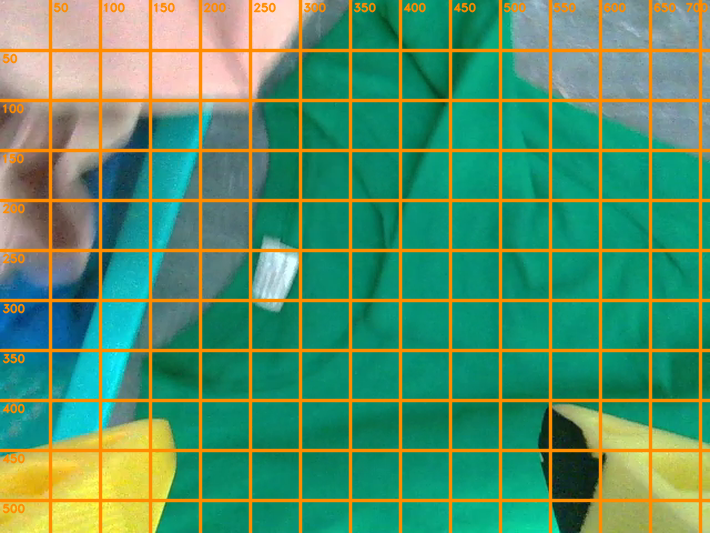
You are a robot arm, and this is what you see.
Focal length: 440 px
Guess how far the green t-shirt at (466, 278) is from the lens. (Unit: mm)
~239 mm.
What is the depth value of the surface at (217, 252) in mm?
~230 mm.
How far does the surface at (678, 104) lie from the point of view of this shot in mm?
~243 mm.
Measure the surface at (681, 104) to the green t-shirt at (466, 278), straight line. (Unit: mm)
~157 mm.
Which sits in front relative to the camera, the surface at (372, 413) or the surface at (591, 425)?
The surface at (591, 425).
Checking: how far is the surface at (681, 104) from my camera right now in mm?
~243 mm.
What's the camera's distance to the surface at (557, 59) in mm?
~236 mm.
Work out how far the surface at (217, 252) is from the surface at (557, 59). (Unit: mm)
~212 mm.
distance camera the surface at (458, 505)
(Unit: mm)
~250 mm.
